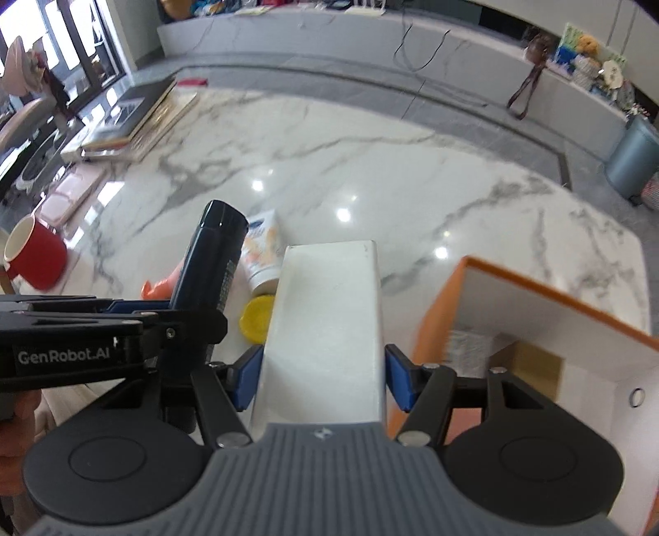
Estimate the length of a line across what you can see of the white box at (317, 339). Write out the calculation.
True size: about 5.0 cm
Edges: (266, 342), (382, 336)
Size in pixels = sqrt((382 - 266)^2 + (342 - 336)^2) = 116 px
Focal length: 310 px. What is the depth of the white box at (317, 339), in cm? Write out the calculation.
Distance from the camera = focal length * true size / size in pixels = 310 * 5.0 / 116 = 13.4 cm
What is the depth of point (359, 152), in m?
0.437
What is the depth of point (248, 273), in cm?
32.0
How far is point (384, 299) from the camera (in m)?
0.323
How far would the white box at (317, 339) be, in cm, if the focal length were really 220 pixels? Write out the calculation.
Distance from the camera = focal length * true size / size in pixels = 220 * 5.0 / 116 = 9.5 cm
